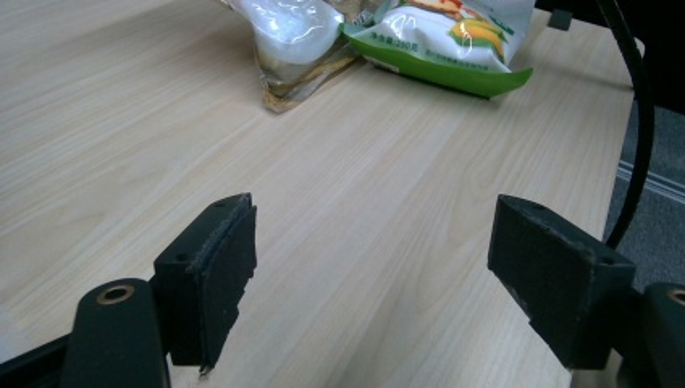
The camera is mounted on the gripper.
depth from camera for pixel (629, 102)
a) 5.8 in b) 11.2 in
b)
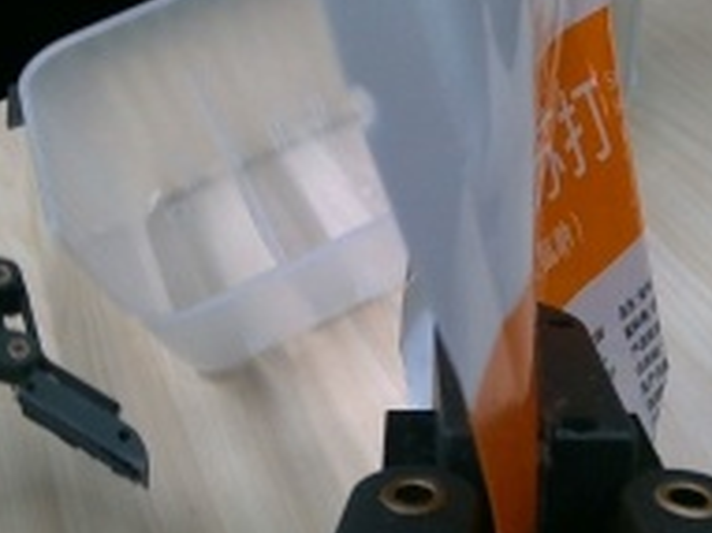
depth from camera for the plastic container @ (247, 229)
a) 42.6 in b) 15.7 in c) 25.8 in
b)
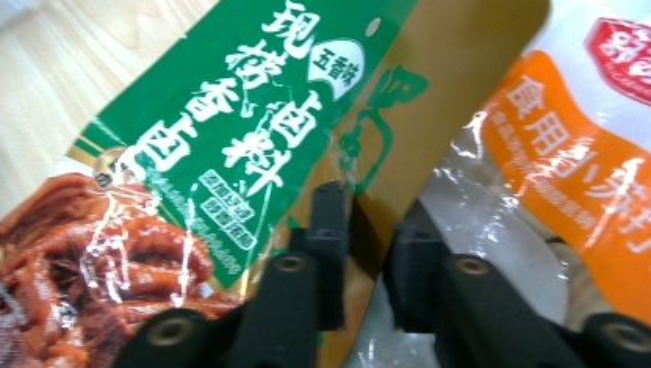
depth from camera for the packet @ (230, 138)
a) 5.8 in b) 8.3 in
a)
